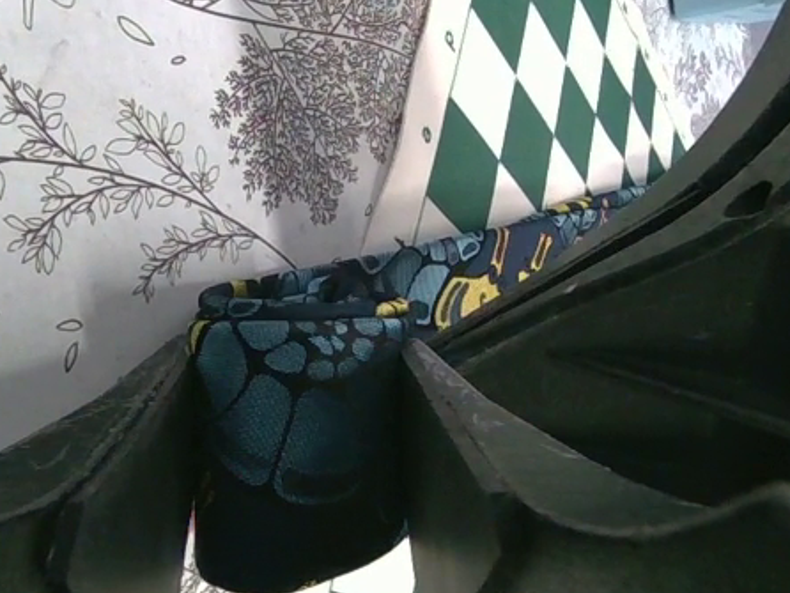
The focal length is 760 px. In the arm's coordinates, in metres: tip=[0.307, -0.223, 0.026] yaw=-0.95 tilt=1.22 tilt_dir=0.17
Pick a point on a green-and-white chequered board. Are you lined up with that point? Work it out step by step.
Green-and-white chequered board: pixel (535, 114)
Where the gripper would land if lowered vertically: (291, 355)
Error right in the image ≈ 0.156 m
Error up in the image ≈ 0.091 m
Image right, in the arm's axes = (cos(yaw), sin(yaw)) = (cos(-0.95), sin(-0.95)) = (0.582, -0.813)
Image up, in the arm's axes = (-sin(yaw), cos(yaw)) = (0.813, 0.582)
Move = error right × image right + error up × image up = 0.156 × (0.582, -0.813) + 0.091 × (0.813, 0.582) = (0.165, -0.074) m
Goal = tip + move = (0.307, -0.223) + (0.165, -0.074) = (0.472, -0.297) m
Distance to move = √(0.165² + (-0.074)²) = 0.181 m
Lined up (within 0.02 m)? 0.181 ≥ 0.02, so no
